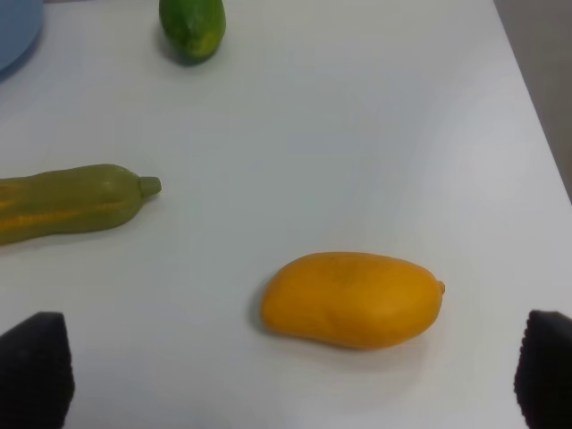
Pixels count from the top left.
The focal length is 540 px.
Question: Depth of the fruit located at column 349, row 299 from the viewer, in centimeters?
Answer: 33.9 centimeters

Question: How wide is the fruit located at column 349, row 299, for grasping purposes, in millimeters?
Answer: 63 millimeters

